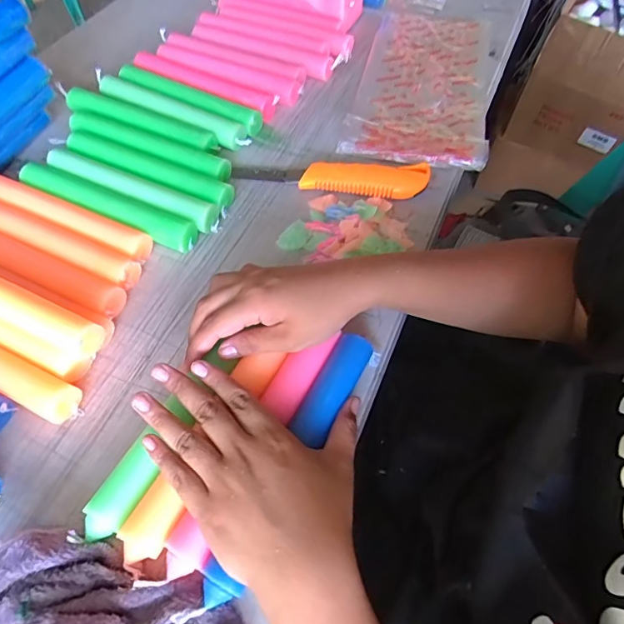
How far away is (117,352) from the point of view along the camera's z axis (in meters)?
0.388

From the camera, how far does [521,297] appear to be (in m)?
0.359

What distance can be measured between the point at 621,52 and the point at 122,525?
1.346 m

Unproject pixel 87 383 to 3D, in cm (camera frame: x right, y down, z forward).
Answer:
(-18.0, 5.7, 37.4)

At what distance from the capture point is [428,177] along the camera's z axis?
0.477 m

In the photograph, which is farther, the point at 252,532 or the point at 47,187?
the point at 47,187

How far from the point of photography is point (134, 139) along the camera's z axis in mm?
492

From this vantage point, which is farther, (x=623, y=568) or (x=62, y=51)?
(x=62, y=51)

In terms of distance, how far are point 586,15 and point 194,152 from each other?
4.494ft

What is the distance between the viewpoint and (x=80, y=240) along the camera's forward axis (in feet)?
1.385

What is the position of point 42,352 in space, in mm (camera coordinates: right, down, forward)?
(-204, 31, 353)

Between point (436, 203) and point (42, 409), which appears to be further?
point (436, 203)

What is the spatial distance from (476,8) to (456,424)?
0.637m

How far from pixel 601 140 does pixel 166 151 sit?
3.940 feet

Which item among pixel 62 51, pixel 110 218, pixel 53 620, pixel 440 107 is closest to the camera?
pixel 53 620

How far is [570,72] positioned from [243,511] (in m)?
1.273

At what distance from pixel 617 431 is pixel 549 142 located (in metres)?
1.235

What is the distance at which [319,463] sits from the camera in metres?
0.302

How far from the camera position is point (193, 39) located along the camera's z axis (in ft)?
1.929

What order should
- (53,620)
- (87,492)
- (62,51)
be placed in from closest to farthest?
(53,620) → (87,492) → (62,51)

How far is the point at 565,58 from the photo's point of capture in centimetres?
109.3

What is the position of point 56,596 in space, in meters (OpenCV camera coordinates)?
(-0.149, 0.166, 0.277)

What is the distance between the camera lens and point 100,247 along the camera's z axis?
16.46 inches
